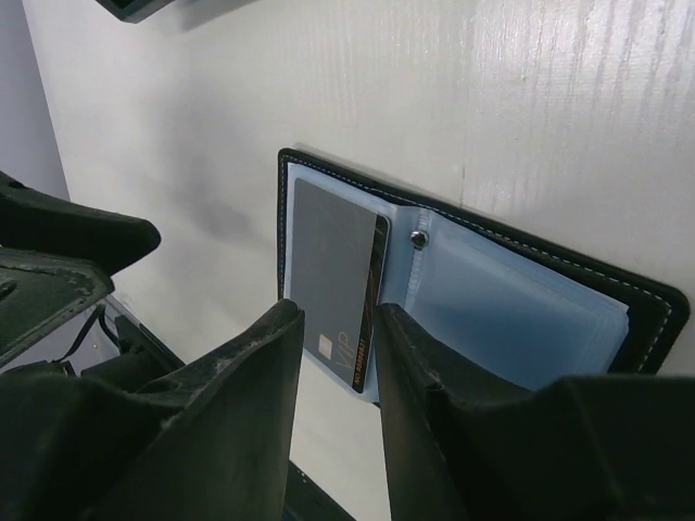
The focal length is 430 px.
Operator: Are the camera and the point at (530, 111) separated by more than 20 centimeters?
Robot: nope
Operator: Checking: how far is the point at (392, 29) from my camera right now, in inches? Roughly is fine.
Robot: Roughly 6 inches from the viewpoint.
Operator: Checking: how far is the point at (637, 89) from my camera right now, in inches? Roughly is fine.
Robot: I'd estimate 4 inches.
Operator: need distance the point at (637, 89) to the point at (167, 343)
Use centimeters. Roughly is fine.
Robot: Just about 41 centimeters.
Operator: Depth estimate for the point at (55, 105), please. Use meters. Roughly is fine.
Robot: 0.49 meters or so.
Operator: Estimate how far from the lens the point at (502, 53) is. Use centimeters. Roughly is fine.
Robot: Its depth is about 12 centimeters.
